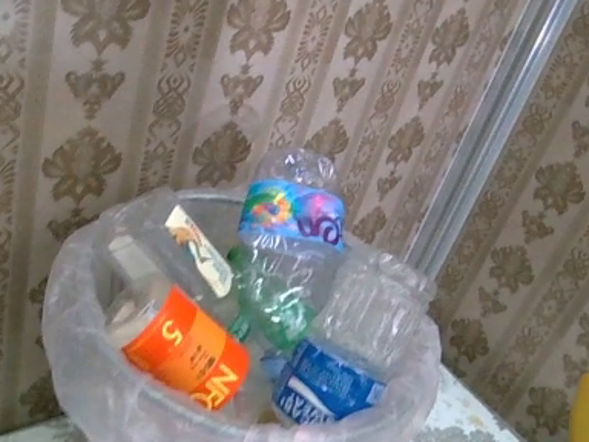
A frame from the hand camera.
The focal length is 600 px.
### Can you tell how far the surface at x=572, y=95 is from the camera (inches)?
about 29.9 in

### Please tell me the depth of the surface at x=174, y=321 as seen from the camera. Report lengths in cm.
about 36.5 cm

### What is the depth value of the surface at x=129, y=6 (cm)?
about 42.9 cm

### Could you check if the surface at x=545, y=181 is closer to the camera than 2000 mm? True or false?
true

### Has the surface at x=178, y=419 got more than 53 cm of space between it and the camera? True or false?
false

